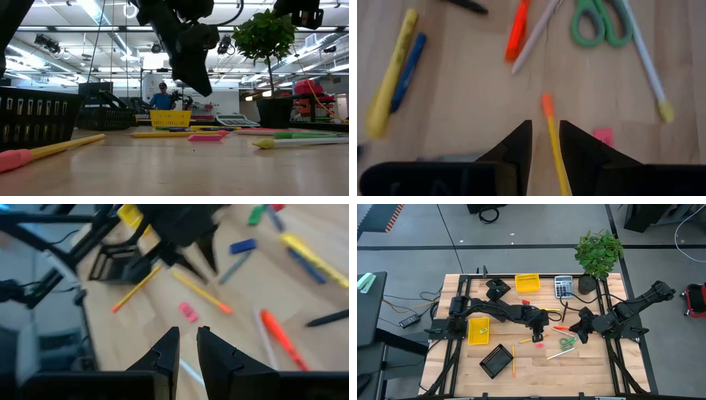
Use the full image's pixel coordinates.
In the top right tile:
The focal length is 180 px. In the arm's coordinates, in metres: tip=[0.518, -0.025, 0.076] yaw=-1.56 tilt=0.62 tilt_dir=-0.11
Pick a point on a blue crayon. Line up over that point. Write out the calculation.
Blue crayon: pixel (408, 70)
Where the gripper would land: (536, 137)
Offset right in the picture ~ -0.131 m
Offset up in the picture ~ 0.066 m
Picture right, in the arm's axes = (cos(yaw), sin(yaw)) = (cos(-1.56), sin(-1.56)) = (0.011, -1.000)
Picture up, in the arm's axes = (-sin(yaw), cos(yaw)) = (1.000, 0.011)
Move = offset right * picture right + offset up * picture up = -0.131 * (0.011, -1.000) + 0.066 * (1.000, 0.011) = (0.065, 0.132) m
Target = tip + move = (0.518, -0.025) + (0.065, 0.132) = (0.583, 0.107) m
Length of the move = sqrt(0.065**2 + 0.132**2) = 0.147 m
Lined up before moving (within 0.02 m)? 0.147 >= 0.02, so no
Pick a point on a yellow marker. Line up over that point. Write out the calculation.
Yellow marker: pixel (390, 76)
Where the gripper would land: (536, 137)
Offset right in the picture ~ -0.146 m
Offset up in the picture ~ 0.059 m
Picture right, in the arm's axes = (cos(yaw), sin(yaw)) = (cos(-1.56), sin(-1.56)) = (0.011, -1.000)
Picture up, in the arm's axes = (-sin(yaw), cos(yaw)) = (1.000, 0.011)
Move = offset right * picture right + offset up * picture up = -0.146 * (0.011, -1.000) + 0.059 * (1.000, 0.011) = (0.057, 0.147) m
Target = tip + move = (0.518, -0.025) + (0.057, 0.147) = (0.575, 0.122) m
Length of the move = sqrt(0.057**2 + 0.147**2) = 0.158 m
Lined up before moving (within 0.02 m)? 0.158 >= 0.02, so no
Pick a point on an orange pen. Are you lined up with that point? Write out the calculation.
Orange pen: pixel (518, 30)
Where the gripper would land: (536, 137)
Offset right in the picture ~ -0.021 m
Offset up in the picture ~ 0.115 m
Picture right, in the arm's axes = (cos(yaw), sin(yaw)) = (cos(-1.56), sin(-1.56)) = (0.011, -1.000)
Picture up, in the arm's axes = (-sin(yaw), cos(yaw)) = (1.000, 0.011)
Move = offset right * picture right + offset up * picture up = -0.021 * (0.011, -1.000) + 0.115 * (1.000, 0.011) = (0.115, 0.022) m
Target = tip + move = (0.518, -0.025) + (0.115, 0.022) = (0.633, -0.003) m
Length of the move = sqrt(0.115**2 + 0.022**2) = 0.117 m
Lined up (within 0.02 m)? 0.117 >= 0.02, so no
